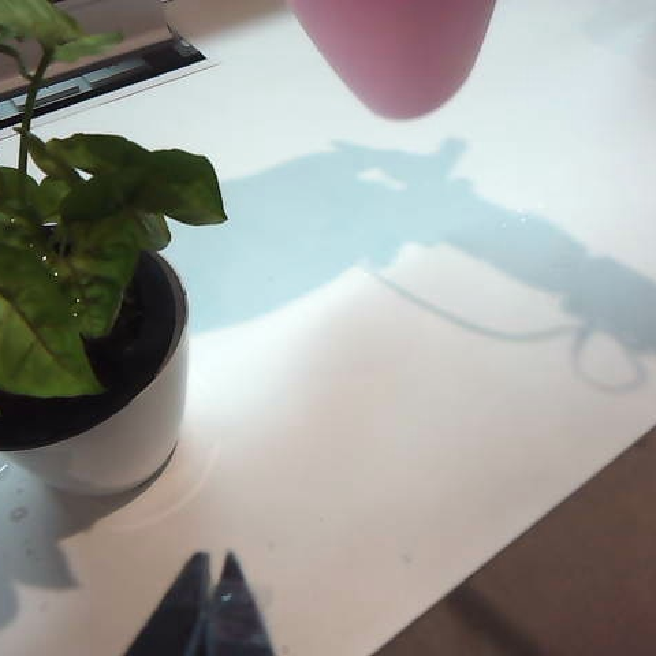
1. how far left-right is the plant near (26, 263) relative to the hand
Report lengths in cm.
7.8 cm to the left
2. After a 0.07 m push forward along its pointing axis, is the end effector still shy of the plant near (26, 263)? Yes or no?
yes
